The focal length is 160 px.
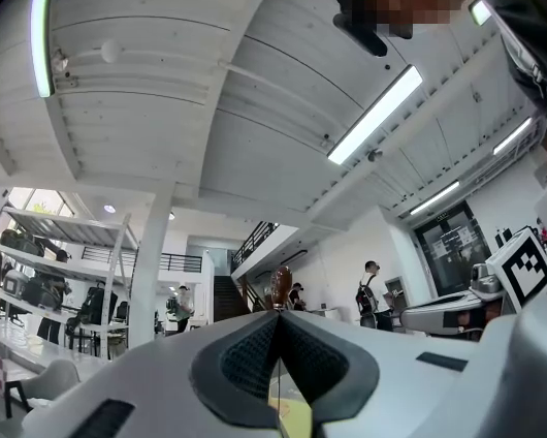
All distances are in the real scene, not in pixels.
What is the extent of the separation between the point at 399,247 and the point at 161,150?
4148mm

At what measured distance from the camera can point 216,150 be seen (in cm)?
174.7

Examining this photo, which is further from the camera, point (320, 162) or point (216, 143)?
point (320, 162)

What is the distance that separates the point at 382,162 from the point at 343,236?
76.62 inches

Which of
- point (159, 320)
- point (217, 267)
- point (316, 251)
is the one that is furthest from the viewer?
point (217, 267)

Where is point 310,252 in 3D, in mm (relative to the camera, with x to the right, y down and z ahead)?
(1075, 978, 4402)

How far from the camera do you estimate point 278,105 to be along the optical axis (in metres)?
1.40

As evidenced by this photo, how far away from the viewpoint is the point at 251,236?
5930 millimetres

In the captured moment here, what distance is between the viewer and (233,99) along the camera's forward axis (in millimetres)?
1301

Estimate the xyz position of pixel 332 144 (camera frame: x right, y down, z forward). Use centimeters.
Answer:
(73.1, -95.1, 180.0)

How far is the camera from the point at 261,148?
70.95 inches

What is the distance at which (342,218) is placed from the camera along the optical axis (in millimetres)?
3344

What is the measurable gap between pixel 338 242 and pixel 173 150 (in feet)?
12.10

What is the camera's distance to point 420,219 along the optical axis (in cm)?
353.6

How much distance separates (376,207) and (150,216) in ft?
12.67

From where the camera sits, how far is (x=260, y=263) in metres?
4.82

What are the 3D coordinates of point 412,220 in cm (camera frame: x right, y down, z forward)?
(399.5, -4.7, 358.6)

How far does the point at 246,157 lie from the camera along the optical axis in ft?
6.21

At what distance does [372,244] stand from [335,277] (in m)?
1.21

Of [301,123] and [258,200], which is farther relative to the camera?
[258,200]

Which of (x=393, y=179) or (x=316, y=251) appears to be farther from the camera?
(x=316, y=251)

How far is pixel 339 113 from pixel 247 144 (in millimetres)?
1078

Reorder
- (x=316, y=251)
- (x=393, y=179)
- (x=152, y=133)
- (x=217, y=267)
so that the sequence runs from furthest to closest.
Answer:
1. (x=217, y=267)
2. (x=316, y=251)
3. (x=393, y=179)
4. (x=152, y=133)
